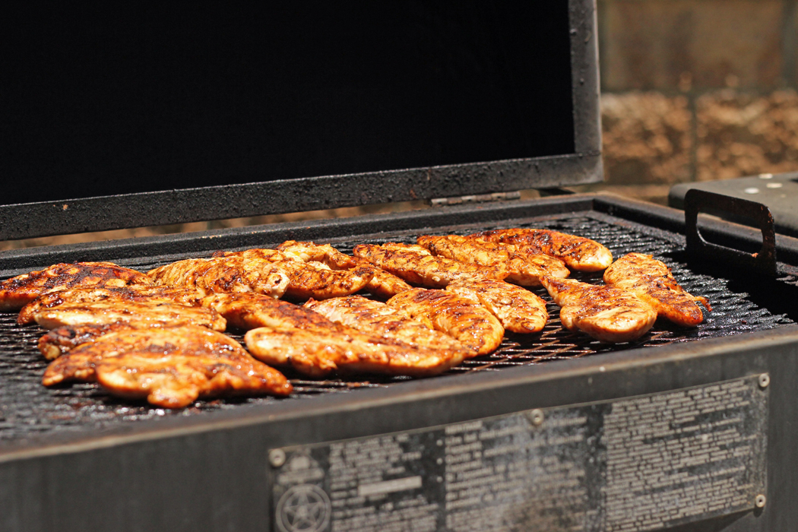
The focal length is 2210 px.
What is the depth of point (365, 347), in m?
1.90
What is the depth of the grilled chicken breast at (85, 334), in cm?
192.5
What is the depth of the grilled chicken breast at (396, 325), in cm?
199.2
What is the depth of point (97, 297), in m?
2.06
